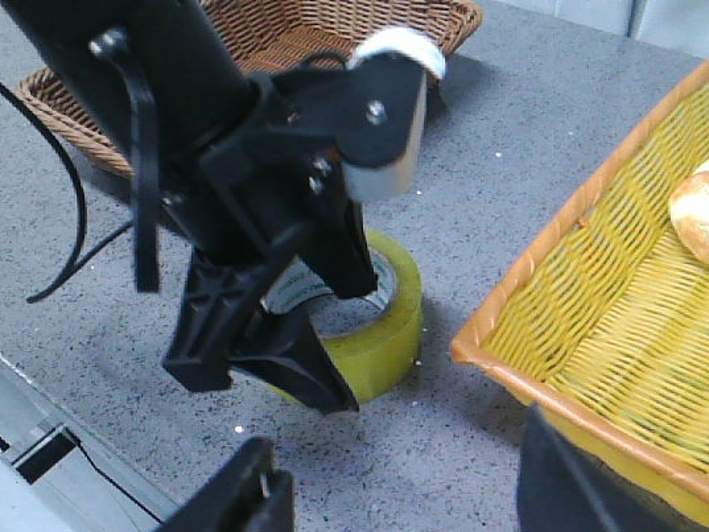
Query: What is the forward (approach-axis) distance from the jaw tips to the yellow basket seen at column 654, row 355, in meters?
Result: 0.254 meters
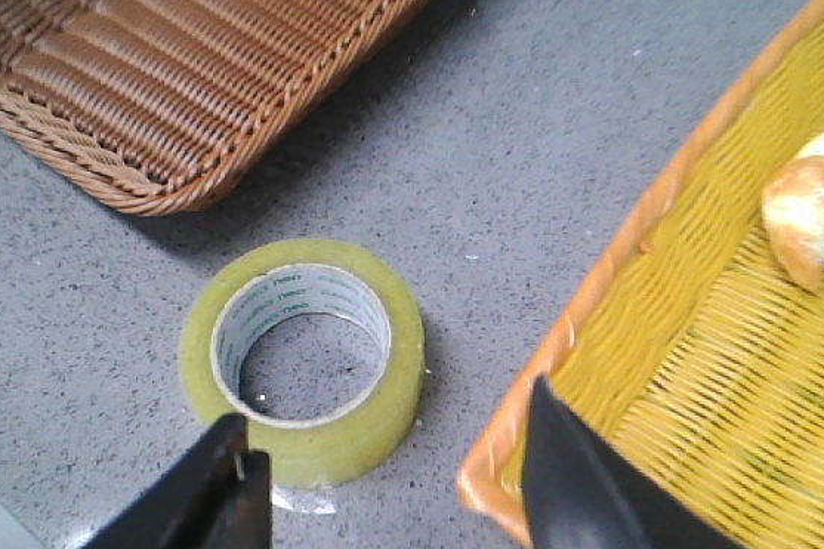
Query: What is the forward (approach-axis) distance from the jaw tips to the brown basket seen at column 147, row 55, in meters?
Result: 0.387 meters
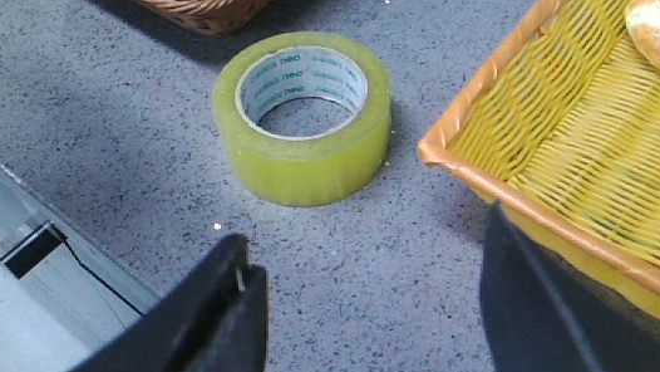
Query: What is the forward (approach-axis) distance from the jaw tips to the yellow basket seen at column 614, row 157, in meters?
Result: 0.254 meters
